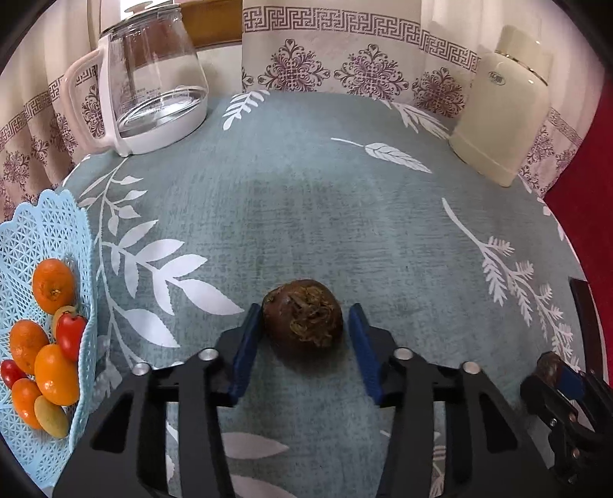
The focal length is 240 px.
Please check if the dark brown round fruit at (303,315)'s width goes beyond 0.071 meters.
no

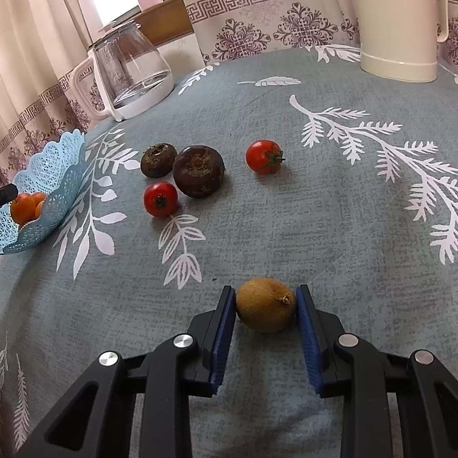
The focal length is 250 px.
Please check if the cherry tomato at (264,156)'s width goes beyond 0.012 meters.
yes

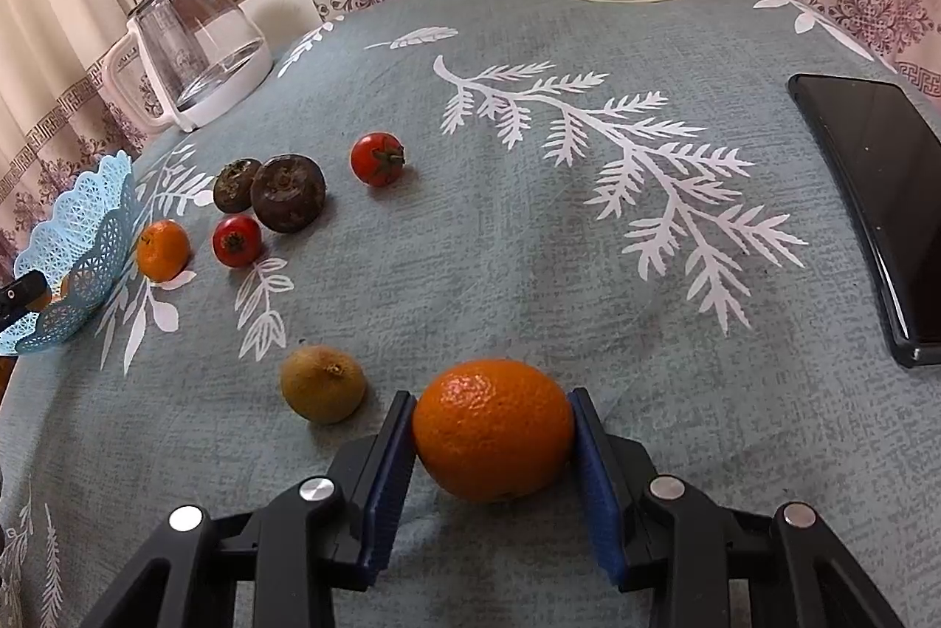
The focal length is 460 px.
Please check if the orange at (491,424)'s width goes beyond 0.08 meters.
no

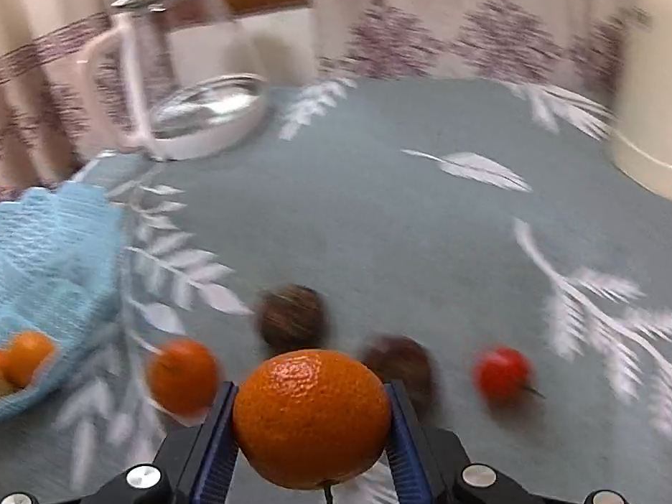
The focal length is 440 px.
Please check if the large orange at (313,413)'s width goes beyond 0.02 meters.
yes

